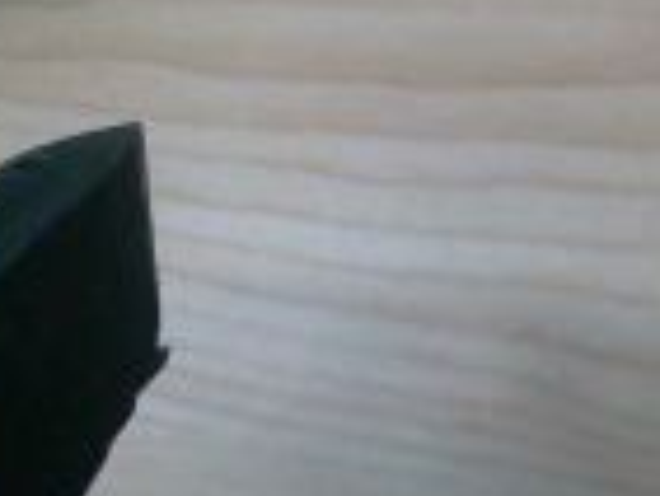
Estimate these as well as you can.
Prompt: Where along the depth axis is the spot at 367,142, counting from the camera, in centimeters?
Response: 17.5 cm

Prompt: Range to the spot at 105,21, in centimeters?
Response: 21.1 cm

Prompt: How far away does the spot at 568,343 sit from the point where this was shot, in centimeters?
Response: 14.5 cm

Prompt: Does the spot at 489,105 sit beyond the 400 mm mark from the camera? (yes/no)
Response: No

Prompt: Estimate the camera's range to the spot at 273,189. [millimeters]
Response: 175 mm

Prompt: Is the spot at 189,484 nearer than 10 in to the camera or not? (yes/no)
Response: Yes

